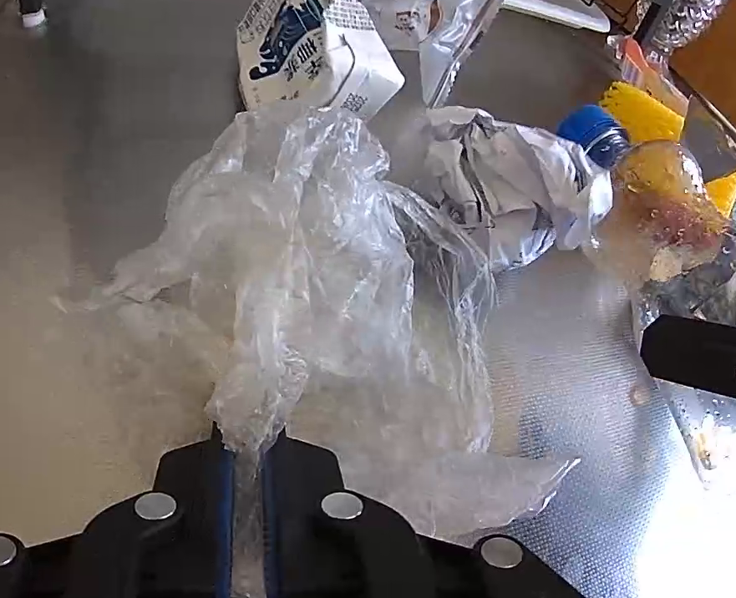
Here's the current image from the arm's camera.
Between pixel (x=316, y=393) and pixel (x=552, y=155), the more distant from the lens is pixel (x=552, y=155).
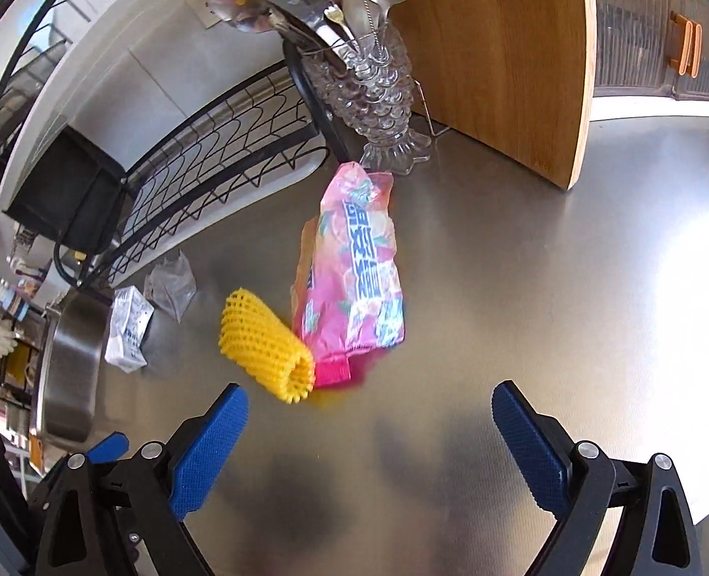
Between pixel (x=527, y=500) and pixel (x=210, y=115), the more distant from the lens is pixel (x=210, y=115).
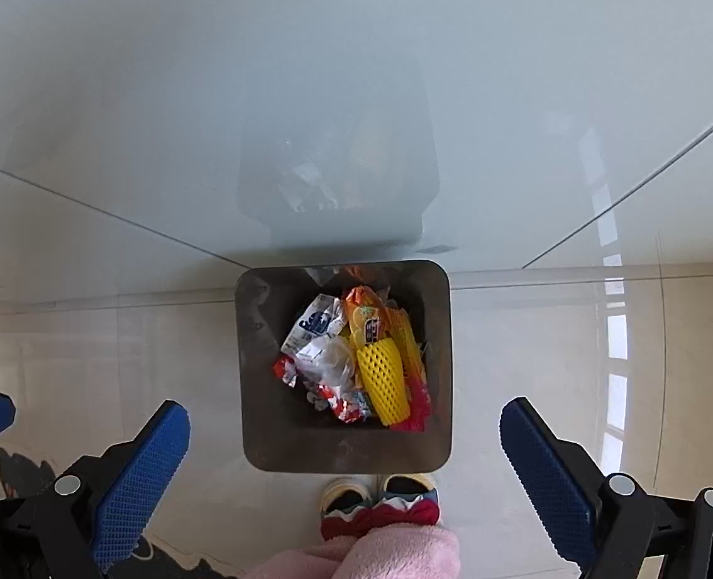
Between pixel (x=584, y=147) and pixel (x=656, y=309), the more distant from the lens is pixel (x=656, y=309).
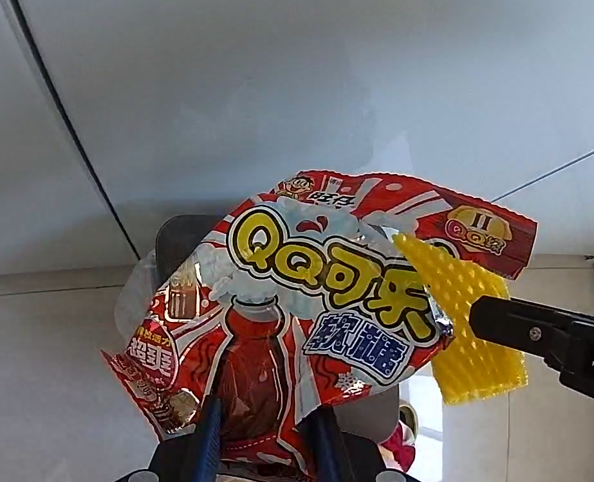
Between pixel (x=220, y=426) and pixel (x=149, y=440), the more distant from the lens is pixel (x=149, y=440).
